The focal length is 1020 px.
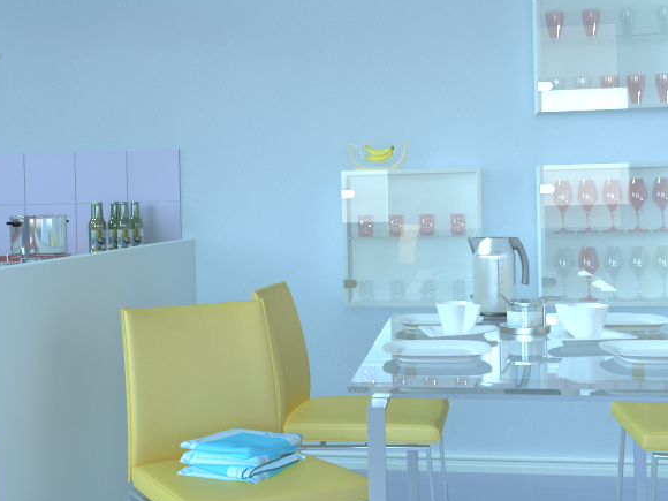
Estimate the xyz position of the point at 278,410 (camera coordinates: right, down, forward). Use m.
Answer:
(-0.13, 0.37, 2.35)

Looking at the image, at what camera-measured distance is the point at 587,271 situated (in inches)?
129

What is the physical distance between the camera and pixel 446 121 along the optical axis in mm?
3472

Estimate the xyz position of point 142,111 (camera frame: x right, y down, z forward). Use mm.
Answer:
(-686, -499, 3603)

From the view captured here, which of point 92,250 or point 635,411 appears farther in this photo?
point 92,250

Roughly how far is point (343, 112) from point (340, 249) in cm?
47

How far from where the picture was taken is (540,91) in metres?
3.27

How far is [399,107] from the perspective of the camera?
3490mm

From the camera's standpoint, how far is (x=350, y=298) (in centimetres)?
338

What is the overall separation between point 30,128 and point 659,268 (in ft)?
7.26

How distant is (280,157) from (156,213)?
19.3 inches

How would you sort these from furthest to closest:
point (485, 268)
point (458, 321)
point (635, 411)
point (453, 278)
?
point (453, 278)
point (485, 268)
point (635, 411)
point (458, 321)

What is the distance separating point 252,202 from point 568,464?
138 cm

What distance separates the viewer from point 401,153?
3497 mm

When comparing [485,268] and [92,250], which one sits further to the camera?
[92,250]

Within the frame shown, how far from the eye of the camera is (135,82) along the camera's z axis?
360 centimetres

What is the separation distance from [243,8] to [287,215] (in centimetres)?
74

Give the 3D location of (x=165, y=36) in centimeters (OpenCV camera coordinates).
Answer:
(-60, -76, 358)

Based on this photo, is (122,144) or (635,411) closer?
(635,411)

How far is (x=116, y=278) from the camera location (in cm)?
278

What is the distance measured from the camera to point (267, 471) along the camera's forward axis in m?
2.05

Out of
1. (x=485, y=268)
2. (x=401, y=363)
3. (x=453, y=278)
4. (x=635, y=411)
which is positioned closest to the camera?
(x=401, y=363)

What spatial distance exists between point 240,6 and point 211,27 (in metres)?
0.13
